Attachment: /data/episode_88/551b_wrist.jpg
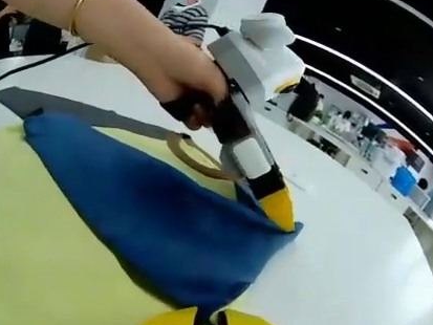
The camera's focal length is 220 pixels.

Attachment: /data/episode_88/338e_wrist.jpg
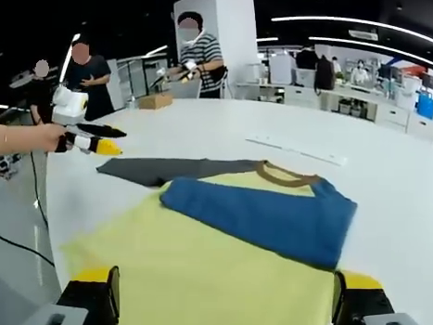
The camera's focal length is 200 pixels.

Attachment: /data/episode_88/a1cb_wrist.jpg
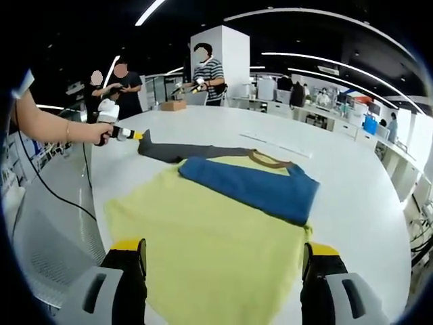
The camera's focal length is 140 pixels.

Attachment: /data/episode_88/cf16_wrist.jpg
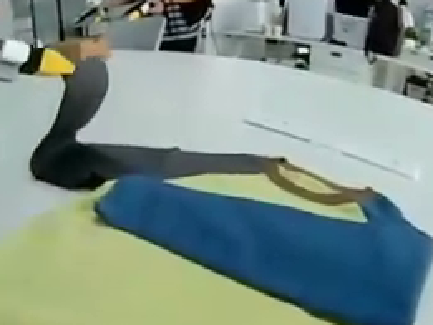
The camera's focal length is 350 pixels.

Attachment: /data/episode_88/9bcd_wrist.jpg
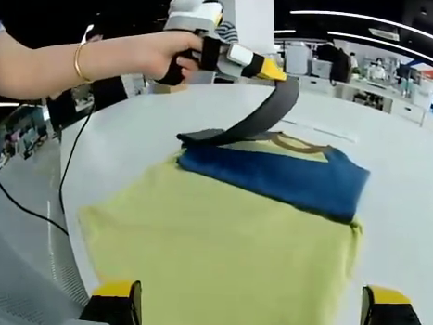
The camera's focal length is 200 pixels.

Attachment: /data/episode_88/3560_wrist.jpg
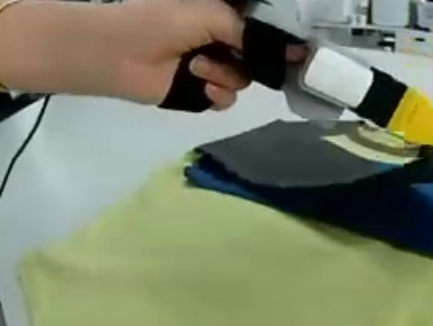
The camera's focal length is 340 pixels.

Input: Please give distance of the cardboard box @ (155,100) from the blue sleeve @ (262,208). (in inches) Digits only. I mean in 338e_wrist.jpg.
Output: 48.9
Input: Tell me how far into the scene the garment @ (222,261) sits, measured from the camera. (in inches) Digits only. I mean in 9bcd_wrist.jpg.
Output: 7.1
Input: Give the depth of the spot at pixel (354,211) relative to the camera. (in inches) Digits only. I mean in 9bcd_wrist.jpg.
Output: 7.8
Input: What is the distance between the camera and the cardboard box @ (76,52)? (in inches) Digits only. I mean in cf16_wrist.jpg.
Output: 51.0
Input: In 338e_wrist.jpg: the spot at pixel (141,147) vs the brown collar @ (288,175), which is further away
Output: spot at pixel (141,147)
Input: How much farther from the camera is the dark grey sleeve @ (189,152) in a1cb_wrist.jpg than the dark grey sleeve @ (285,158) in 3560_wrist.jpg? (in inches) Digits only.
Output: 3.2
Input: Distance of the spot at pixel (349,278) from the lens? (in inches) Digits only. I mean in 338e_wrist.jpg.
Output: 2.8
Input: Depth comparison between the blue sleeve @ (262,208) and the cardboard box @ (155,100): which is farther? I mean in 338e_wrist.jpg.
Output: cardboard box
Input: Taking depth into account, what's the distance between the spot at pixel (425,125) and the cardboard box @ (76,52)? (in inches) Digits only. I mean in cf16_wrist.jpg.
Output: 48.7
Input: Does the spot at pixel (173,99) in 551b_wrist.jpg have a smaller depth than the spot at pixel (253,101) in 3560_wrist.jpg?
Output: yes
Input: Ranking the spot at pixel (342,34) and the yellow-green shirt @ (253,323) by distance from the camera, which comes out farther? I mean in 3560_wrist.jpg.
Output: spot at pixel (342,34)
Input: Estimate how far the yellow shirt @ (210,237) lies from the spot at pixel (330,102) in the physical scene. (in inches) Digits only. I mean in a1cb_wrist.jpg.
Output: 225.9
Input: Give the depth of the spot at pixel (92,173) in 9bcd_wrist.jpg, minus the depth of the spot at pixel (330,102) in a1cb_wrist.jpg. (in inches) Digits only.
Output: -122.6
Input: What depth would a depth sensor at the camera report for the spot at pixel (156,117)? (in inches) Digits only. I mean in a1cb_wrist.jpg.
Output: 42.4
